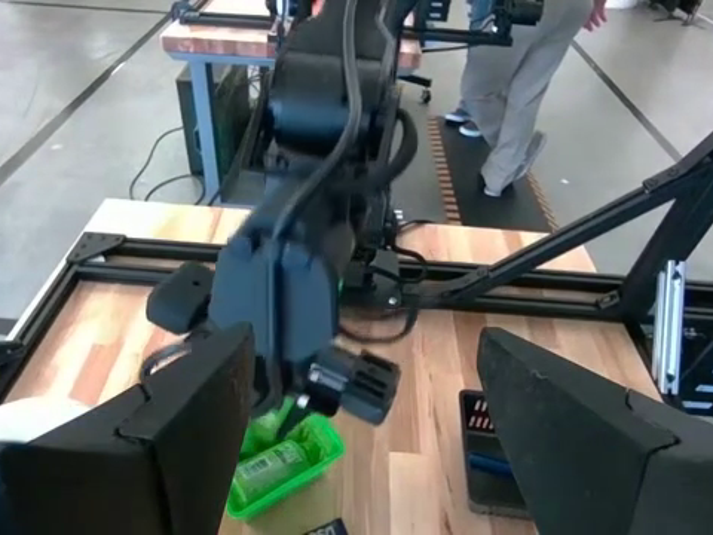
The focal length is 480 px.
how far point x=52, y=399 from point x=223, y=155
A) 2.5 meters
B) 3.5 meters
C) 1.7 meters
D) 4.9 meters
C

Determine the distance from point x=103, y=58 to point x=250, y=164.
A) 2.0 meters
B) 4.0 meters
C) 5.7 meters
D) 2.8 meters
B

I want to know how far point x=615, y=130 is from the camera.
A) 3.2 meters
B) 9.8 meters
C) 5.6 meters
A

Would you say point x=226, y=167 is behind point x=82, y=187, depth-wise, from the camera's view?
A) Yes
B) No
B

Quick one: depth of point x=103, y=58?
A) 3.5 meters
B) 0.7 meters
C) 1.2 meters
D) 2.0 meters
A

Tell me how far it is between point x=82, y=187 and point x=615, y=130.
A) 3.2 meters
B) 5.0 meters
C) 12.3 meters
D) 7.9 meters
A

